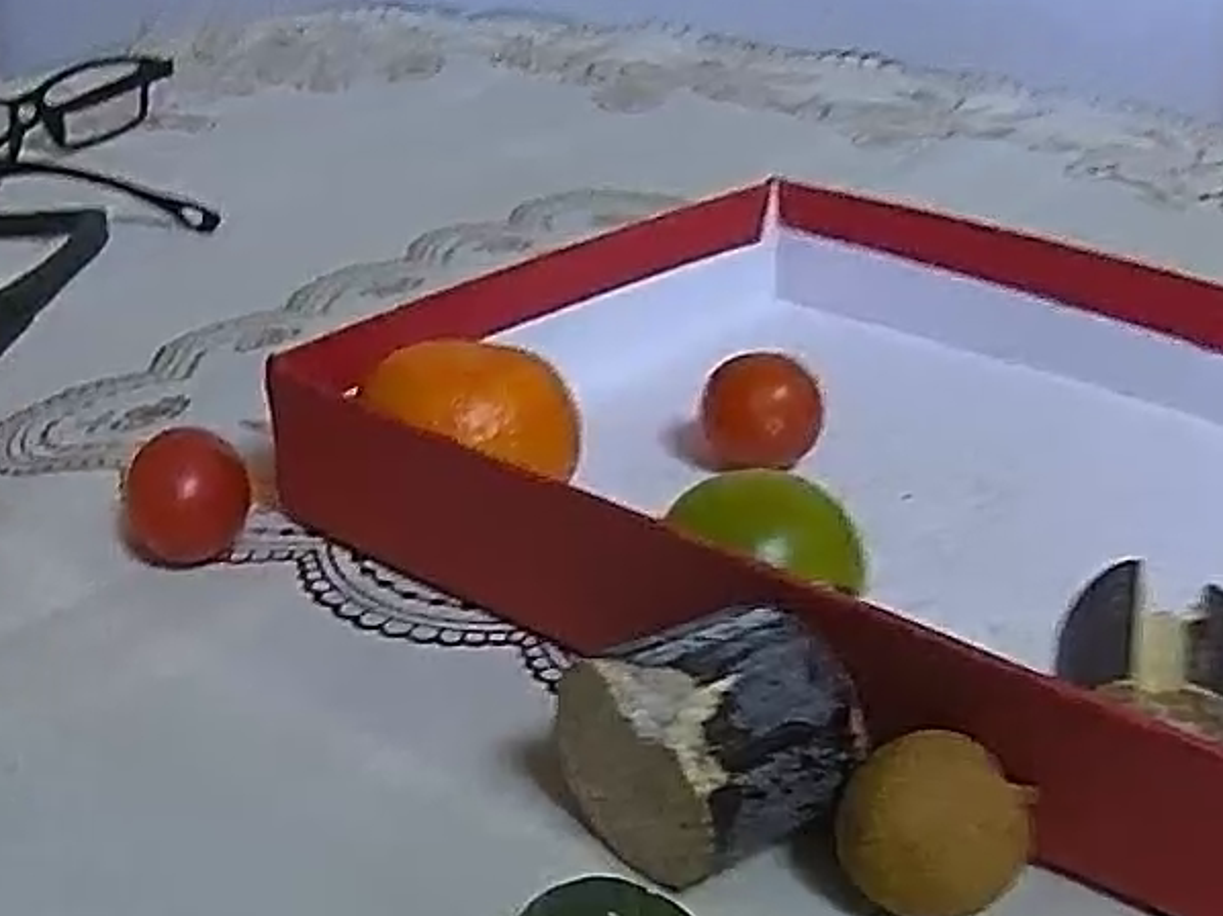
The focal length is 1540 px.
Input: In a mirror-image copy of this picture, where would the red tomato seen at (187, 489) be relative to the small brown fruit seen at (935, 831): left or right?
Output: right
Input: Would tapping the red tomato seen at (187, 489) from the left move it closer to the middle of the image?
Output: yes
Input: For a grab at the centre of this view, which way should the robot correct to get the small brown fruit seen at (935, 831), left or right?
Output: right
